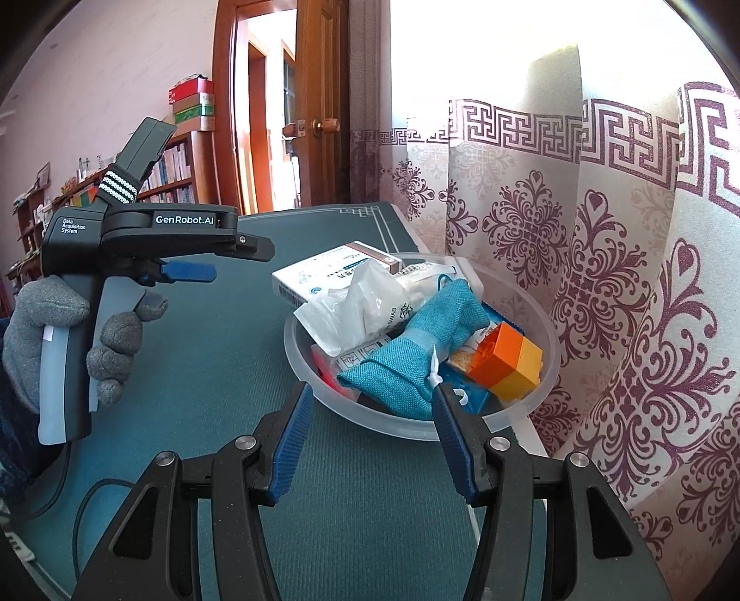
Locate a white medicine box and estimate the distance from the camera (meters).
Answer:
[324, 278], 0.230 meters

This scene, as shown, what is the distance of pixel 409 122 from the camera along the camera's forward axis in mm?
432

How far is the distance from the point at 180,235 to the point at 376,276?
0.13m

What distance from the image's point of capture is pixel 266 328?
0.883ft

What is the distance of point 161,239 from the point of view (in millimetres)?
123

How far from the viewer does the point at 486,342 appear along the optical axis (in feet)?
0.60

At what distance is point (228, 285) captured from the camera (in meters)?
0.34

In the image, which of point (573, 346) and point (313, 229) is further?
point (313, 229)

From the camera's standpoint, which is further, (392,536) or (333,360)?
(333,360)

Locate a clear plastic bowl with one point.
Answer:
(532,407)

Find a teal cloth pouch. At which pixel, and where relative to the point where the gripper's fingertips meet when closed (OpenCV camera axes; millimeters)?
(416, 347), offset (27, -16, 41)

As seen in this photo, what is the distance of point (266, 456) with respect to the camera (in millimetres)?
73

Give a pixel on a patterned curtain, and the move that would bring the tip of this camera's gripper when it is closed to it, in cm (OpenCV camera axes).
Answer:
(601, 231), offset (16.2, -9.4, 1.7)

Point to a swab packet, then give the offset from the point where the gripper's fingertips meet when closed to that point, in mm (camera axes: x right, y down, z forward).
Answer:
(361, 310), offset (-7, -38, 60)

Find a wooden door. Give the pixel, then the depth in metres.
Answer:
[319,116], 0.756 metres

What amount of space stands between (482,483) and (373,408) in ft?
0.36

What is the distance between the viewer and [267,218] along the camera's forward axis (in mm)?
572

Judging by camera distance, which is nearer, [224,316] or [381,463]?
[381,463]

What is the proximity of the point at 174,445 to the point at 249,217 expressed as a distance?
1.854 ft

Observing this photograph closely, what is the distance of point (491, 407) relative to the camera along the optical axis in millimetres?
181

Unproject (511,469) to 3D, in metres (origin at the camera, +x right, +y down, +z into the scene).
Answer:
(0.038, 0.043, 0.062)

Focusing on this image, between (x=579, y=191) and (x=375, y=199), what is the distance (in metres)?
0.97

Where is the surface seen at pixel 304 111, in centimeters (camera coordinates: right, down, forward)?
(-19.7, -60.1, 67.6)
